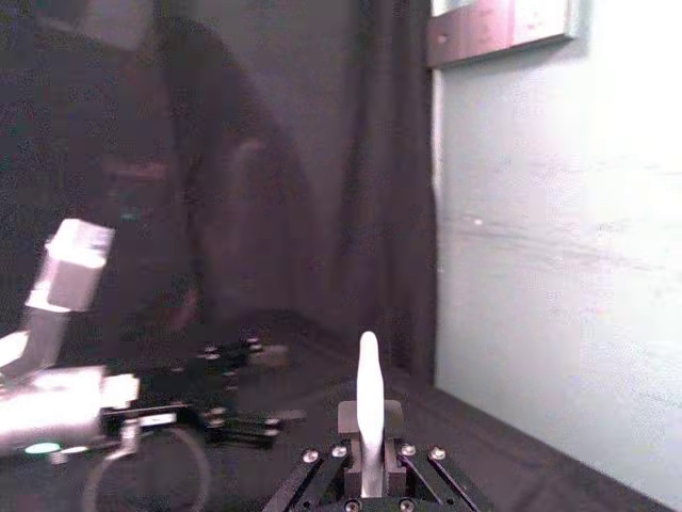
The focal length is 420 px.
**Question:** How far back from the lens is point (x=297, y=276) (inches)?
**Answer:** That's 35.3 inches.

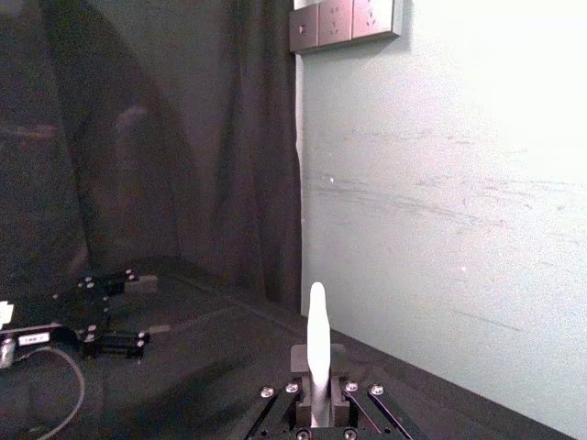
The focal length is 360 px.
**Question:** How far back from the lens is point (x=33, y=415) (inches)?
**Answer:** That's 14.6 inches.

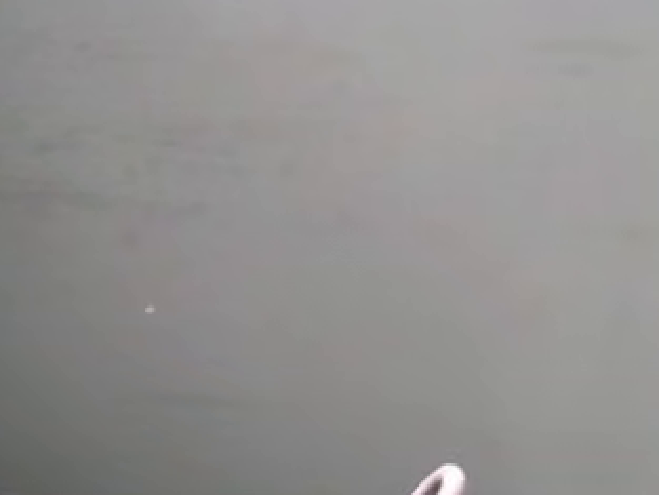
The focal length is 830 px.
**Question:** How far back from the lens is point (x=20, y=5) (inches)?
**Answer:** That's 30.1 inches.

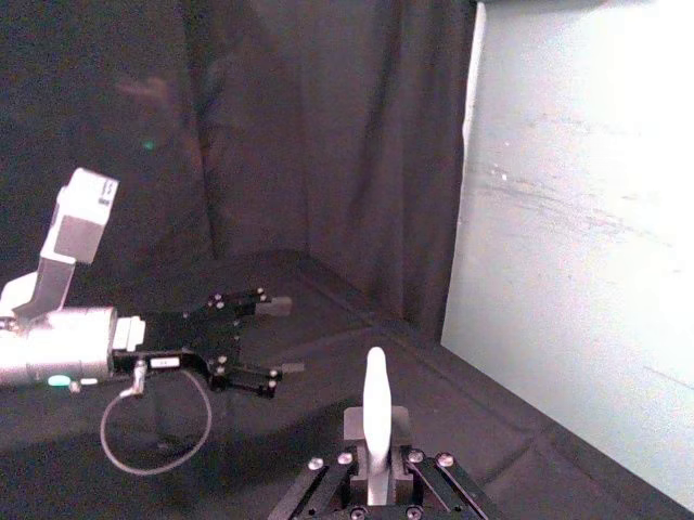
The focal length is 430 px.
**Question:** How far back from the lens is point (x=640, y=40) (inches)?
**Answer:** That's 23.4 inches.

